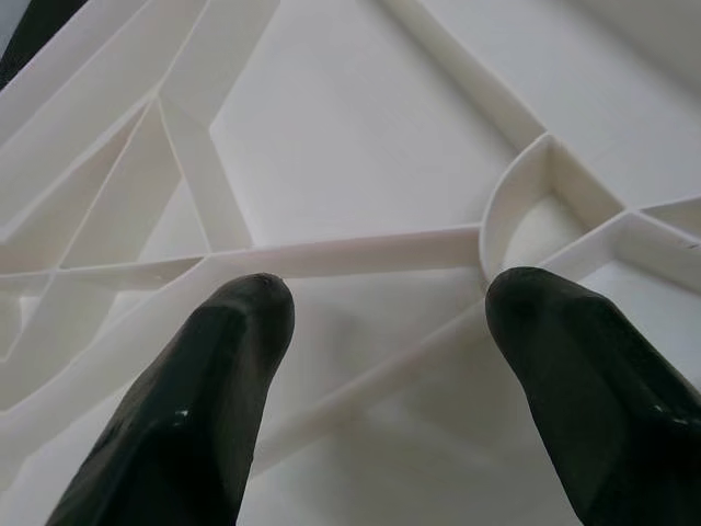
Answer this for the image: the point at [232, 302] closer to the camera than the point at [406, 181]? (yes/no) Yes.
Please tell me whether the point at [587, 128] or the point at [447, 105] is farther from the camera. The point at [447, 105].
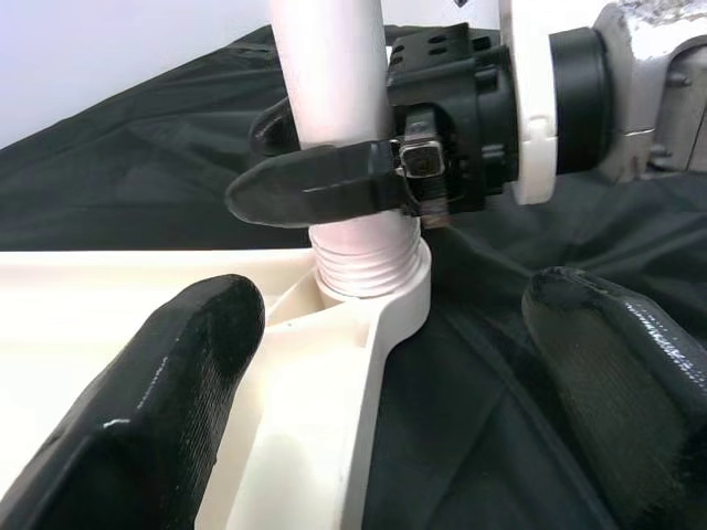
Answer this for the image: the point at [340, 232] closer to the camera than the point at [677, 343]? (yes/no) No.
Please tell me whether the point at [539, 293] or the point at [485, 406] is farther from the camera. The point at [485, 406].
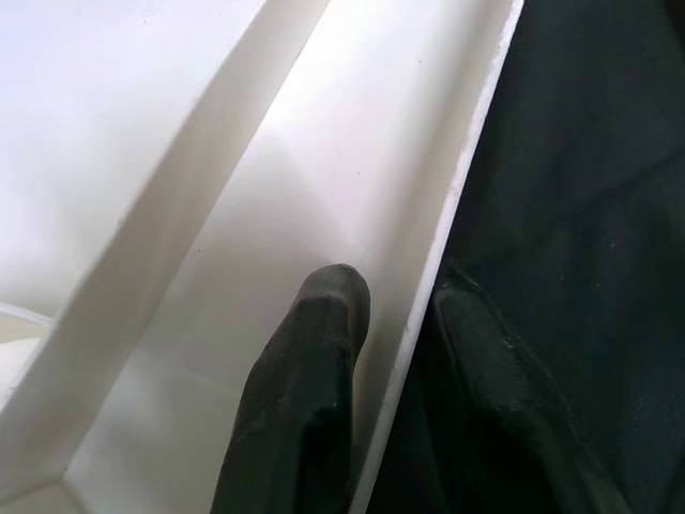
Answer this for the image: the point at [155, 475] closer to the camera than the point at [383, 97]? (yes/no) Yes.
